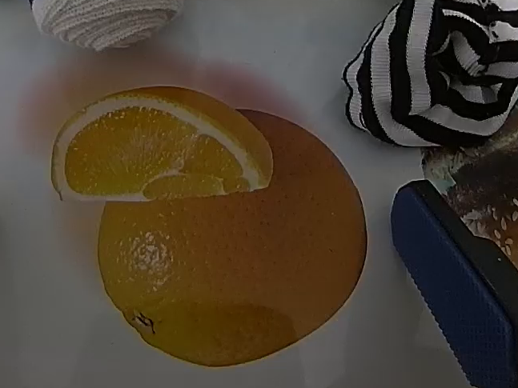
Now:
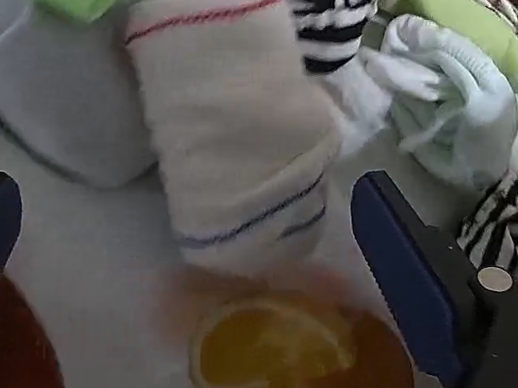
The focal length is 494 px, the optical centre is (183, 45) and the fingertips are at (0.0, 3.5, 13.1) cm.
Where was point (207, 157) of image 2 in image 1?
out of view
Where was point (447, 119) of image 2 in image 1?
out of view
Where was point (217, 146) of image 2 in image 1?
out of view
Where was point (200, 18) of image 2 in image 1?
out of view
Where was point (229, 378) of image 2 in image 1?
[96, 186]
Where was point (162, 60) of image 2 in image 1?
out of view
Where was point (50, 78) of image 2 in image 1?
out of view
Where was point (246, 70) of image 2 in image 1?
out of view
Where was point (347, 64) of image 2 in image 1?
out of view
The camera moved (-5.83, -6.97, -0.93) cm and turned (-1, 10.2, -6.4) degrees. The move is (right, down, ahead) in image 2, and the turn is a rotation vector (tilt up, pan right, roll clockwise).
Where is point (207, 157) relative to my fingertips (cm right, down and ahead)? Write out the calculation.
Match in image 1: out of view, so can't triangulate
Depth by eye ≈ 11.1 cm
Right of the camera = (x - centre x) * depth / focal length = (207 - 183) * 11.1 / 494 = 0.5 cm
Down from the camera = (y - centre y) * depth / focal length = (157 - 45) * 11.1 / 494 = 2.5 cm
From the fingertips = (right, down, depth) - fingertips = (0.5, 2.5, 11.1) - (0.0, 3.5, 13.1) = (0.5, -1.0, -2.0) cm
Is that point where the fingertips would close? maybe
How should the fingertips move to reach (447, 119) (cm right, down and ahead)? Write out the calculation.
Match in image 1: out of view, so can't triangulate
Depth by eye ≈ 15.2 cm
Right of the camera ≈ 9.1 cm
Down from the camera ≈ 2.6 cm
From the fingertips = (right, down, depth) - fingertips = (9.1, 2.6, 15.2) - (0.0, 3.5, 13.1) = (9.1, -0.9, 2.1) cm
Is that point where the fingertips would close? no
